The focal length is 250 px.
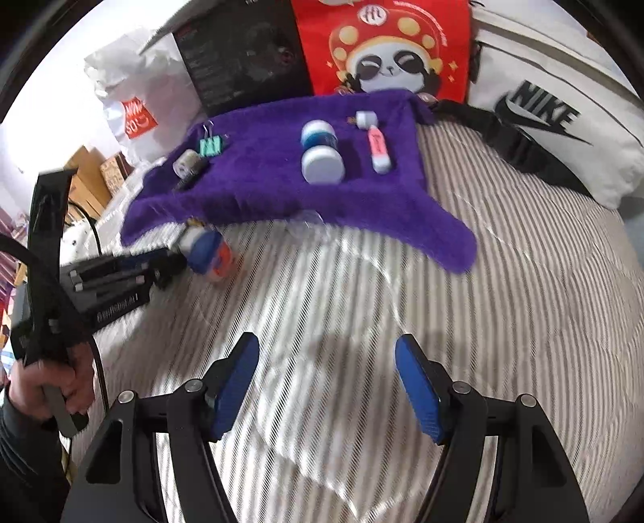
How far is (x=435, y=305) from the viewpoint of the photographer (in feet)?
0.483

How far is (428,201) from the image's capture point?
0.486ft

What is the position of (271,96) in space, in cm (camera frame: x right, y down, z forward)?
(-9.0, -28.7, 32.1)

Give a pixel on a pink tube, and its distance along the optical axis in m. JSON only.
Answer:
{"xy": [378, 147], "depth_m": 0.220}

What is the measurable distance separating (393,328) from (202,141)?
0.360 m

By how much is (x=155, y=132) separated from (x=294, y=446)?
1.650 feet

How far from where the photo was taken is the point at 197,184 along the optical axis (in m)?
0.271

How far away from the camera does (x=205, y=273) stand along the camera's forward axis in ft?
0.553

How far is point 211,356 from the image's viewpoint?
0.156 m

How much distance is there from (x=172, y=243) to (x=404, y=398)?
25.0 centimetres

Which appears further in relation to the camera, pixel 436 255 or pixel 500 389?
pixel 436 255

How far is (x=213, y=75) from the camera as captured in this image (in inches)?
11.15

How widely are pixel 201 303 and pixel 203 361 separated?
49 mm

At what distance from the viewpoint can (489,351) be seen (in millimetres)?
124

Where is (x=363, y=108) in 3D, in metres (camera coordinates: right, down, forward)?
(0.047, -0.213, 0.267)

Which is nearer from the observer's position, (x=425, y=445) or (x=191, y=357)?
(x=425, y=445)

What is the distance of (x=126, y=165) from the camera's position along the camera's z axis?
57.2cm

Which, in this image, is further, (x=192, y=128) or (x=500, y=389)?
(x=192, y=128)
